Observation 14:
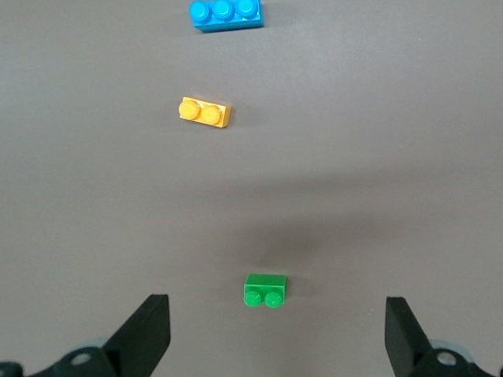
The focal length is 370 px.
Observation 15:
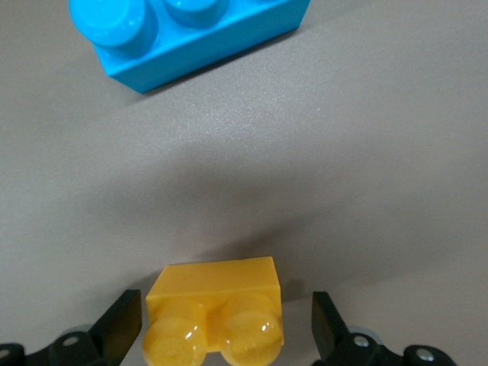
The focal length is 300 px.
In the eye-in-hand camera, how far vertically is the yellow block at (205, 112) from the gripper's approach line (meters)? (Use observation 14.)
up 0.106

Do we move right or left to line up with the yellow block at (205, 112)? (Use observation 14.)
left

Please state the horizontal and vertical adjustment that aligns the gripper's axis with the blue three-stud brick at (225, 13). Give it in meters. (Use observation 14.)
left 0.093; up 0.235

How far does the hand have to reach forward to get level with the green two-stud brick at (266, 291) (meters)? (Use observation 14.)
0.386

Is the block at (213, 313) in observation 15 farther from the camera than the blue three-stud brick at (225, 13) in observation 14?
no

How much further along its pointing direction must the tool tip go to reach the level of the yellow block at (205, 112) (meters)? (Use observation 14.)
0.357

